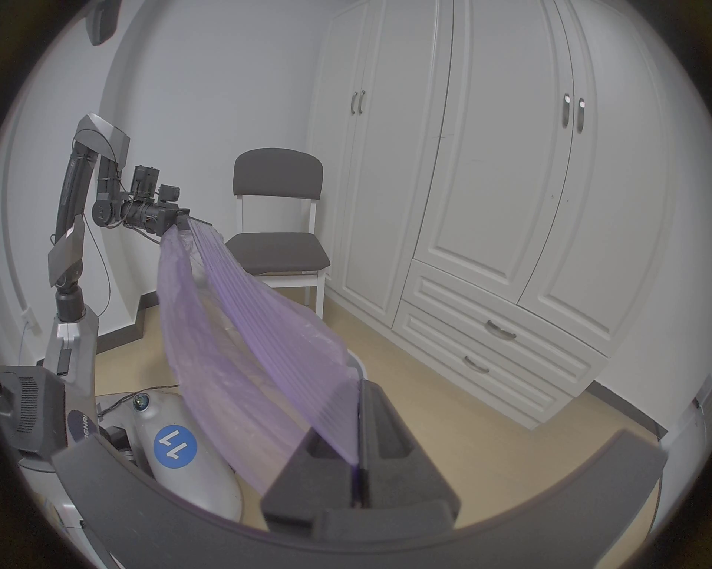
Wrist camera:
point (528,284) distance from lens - 46 centimeters
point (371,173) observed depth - 73 centimeters
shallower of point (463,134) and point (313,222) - point (463,134)
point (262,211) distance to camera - 116 centimeters
